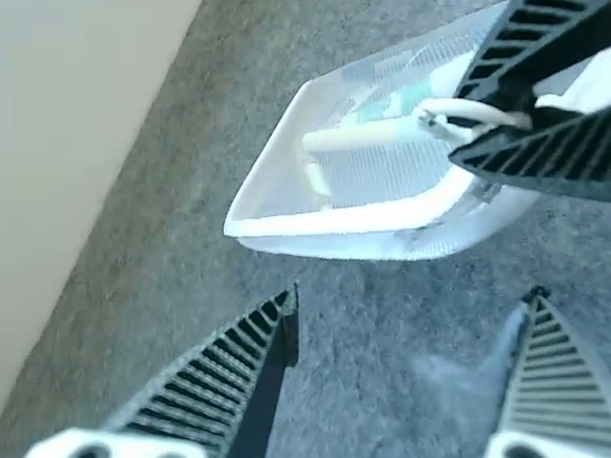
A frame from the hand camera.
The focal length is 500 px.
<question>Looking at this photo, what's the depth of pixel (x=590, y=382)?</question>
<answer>Roughly 9.9 centimeters from the viewpoint.</answer>
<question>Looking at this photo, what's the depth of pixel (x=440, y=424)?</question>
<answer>Roughly 25.4 centimeters from the viewpoint.</answer>
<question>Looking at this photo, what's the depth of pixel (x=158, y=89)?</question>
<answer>Roughly 50.9 centimeters from the viewpoint.</answer>
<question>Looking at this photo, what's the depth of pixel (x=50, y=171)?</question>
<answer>Roughly 46.0 centimeters from the viewpoint.</answer>
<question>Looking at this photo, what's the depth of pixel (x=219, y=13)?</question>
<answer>Roughly 48.8 centimeters from the viewpoint.</answer>
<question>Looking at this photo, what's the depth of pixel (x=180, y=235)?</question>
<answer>Roughly 41.6 centimeters from the viewpoint.</answer>
